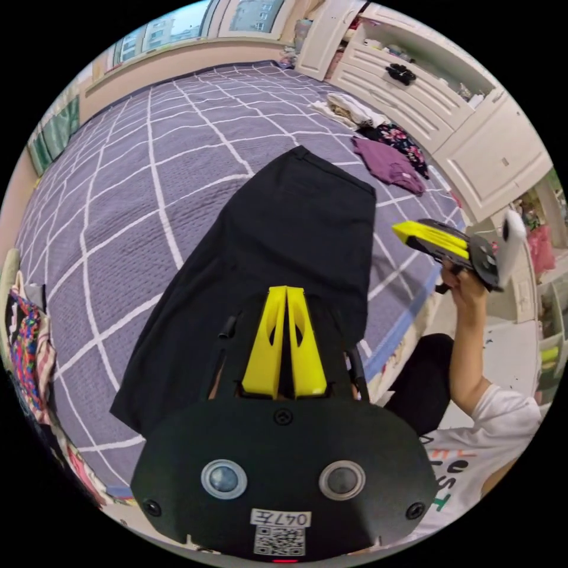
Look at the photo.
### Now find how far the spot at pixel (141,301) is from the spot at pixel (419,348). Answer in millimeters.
It comes to 655 millimetres.

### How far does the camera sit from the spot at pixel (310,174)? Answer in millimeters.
Looks like 346 millimetres.

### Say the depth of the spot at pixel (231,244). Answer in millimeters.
Roughly 262 millimetres.

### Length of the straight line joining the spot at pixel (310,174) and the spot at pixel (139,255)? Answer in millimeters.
roughly 406 millimetres

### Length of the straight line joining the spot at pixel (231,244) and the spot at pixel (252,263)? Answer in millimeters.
I'd say 50 millimetres.

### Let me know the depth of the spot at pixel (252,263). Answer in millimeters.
263 millimetres from the camera.

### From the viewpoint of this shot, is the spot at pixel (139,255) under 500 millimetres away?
Yes.

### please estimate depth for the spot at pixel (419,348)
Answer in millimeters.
It's 367 millimetres away.

